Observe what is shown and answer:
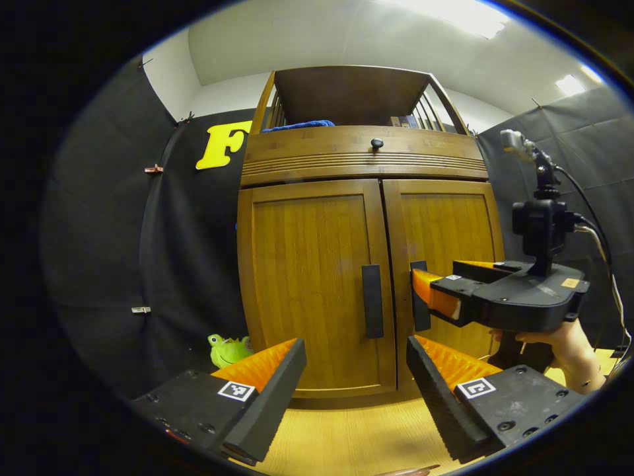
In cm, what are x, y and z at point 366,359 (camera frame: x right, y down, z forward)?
(9.0, 28.4, 35.7)

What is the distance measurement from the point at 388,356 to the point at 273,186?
0.45 m

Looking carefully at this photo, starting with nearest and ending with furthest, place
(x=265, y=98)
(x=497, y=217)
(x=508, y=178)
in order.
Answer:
(x=497, y=217)
(x=265, y=98)
(x=508, y=178)

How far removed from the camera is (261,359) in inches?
4.43

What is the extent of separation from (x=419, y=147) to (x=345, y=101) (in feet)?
1.71

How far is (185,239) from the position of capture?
799 mm

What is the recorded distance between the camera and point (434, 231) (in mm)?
370

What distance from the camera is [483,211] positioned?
0.36 metres

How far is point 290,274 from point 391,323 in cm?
22.2

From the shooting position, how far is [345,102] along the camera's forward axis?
2.310ft

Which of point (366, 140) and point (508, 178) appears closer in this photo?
point (366, 140)

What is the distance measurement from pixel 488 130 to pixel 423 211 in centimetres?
129.7

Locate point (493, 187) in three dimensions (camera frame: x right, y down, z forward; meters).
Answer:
(1.045, -0.362, 0.909)

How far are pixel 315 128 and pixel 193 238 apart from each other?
2.329 feet

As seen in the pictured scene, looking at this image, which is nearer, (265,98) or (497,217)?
(497,217)

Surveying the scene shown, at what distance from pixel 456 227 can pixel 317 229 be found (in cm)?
28.5

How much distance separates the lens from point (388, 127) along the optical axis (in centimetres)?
41.4

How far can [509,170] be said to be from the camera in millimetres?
782

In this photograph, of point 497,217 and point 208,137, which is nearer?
point 497,217

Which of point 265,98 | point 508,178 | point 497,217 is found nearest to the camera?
point 497,217

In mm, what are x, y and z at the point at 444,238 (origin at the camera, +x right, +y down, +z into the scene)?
(252, 0, 367)

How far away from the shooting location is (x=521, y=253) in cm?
72.3

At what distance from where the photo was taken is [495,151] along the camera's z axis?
2.833 feet
